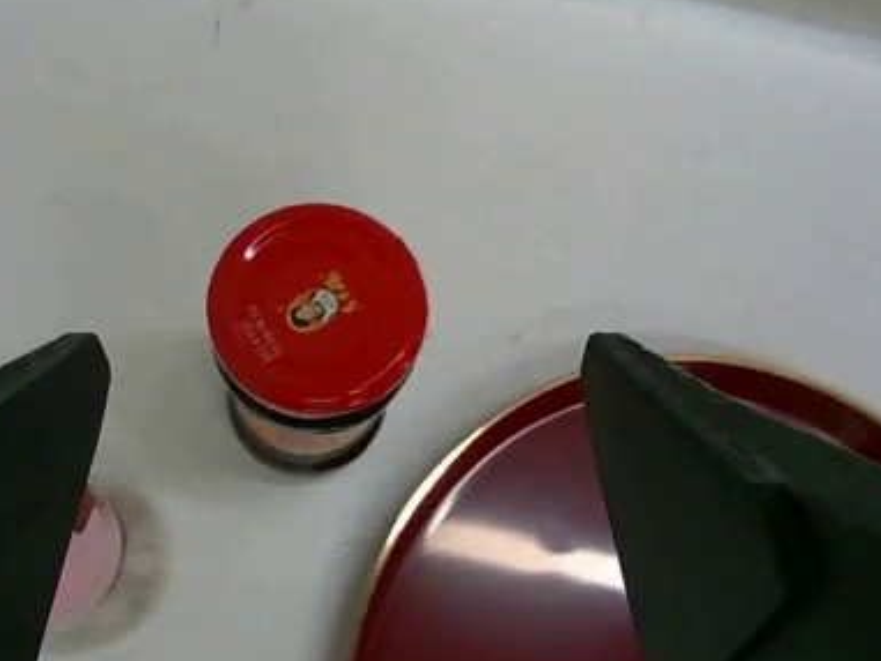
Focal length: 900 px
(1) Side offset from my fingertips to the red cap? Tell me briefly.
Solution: Close to 1.1 cm left.
